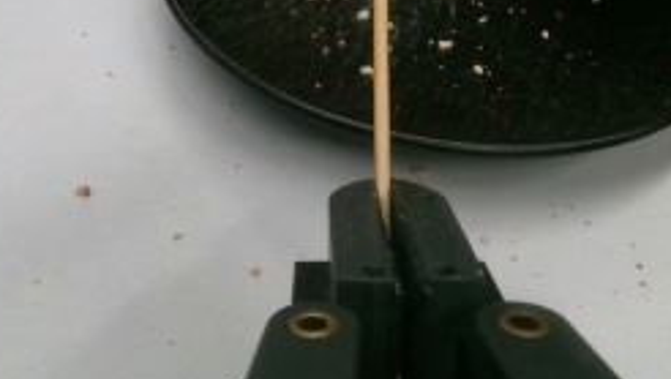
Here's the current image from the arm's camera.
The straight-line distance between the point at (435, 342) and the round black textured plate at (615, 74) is 143 mm.
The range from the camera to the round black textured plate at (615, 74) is 186 mm.
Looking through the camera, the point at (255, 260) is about 158 mm away.
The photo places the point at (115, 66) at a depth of 197 mm.
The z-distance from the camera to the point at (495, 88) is 182 mm.
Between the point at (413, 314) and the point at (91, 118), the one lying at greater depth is the point at (91, 118).
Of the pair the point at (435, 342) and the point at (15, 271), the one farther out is the point at (15, 271).
